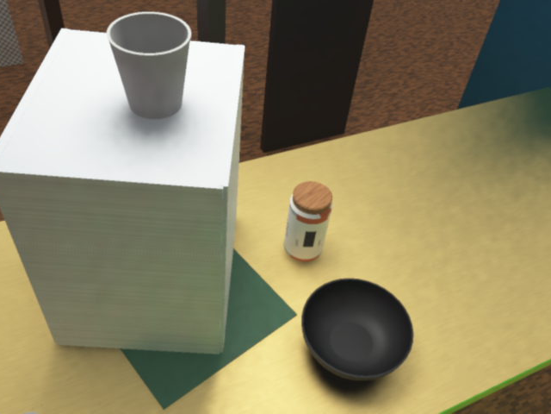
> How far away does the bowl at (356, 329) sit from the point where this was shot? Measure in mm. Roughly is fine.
Roughly 891 mm.
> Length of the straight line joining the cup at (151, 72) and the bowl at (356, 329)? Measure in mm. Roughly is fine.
Roughly 521 mm.
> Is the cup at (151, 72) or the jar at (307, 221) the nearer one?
The cup.
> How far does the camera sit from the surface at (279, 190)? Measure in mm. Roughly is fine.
Roughly 1096 mm.
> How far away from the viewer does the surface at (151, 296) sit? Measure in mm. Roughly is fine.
Roughly 734 mm.
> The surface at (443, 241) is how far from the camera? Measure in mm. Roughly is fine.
Roughly 1041 mm.
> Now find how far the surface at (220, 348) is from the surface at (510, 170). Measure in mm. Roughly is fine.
Roughly 753 mm.
